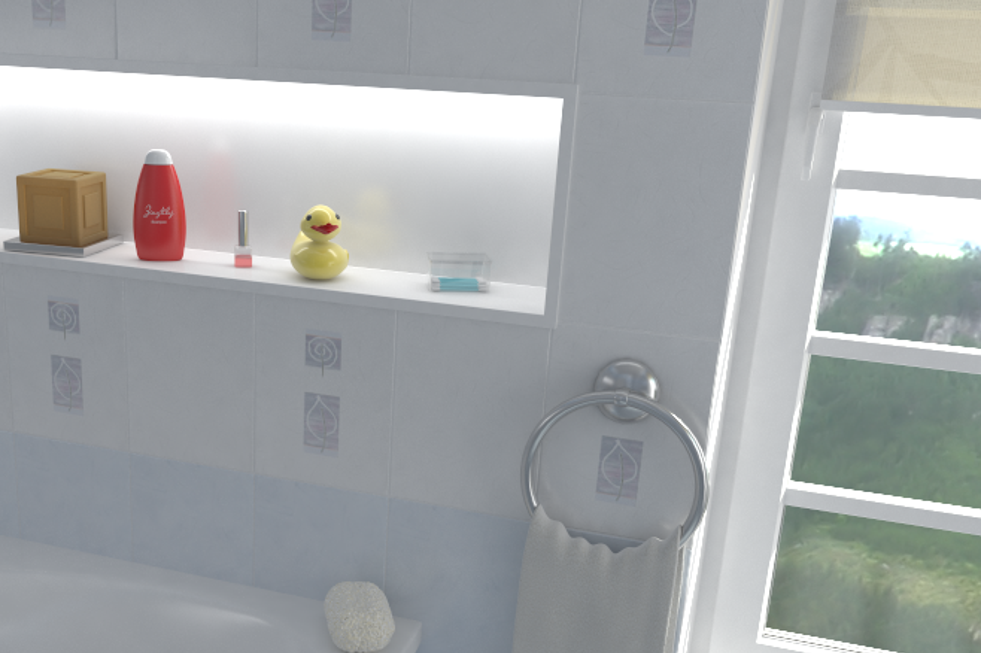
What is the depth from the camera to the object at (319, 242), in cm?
221.7
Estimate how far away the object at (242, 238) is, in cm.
229.0
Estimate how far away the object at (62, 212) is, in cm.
240.5
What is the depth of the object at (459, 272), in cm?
217.4
